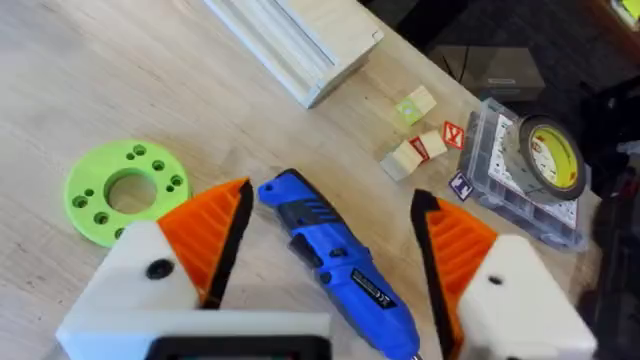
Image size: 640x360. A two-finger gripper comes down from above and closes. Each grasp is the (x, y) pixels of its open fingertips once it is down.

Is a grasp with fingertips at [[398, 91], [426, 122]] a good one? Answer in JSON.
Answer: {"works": true}

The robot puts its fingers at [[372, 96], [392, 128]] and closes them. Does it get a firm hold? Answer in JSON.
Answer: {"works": false, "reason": "misses"}

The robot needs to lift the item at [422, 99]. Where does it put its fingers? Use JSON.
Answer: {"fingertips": [[401, 94], [421, 124]]}

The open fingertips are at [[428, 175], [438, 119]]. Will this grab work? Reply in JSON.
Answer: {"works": true}

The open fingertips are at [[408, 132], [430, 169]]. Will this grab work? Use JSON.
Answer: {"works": true}

